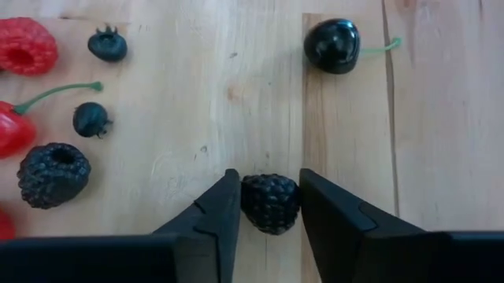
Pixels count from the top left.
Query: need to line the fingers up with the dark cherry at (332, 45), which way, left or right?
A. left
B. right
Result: B
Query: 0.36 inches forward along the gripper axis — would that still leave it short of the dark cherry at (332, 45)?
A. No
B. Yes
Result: B
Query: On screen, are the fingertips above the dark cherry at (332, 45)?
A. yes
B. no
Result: B
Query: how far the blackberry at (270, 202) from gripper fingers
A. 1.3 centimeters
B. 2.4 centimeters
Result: A
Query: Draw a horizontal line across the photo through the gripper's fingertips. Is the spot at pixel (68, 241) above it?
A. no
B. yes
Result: A
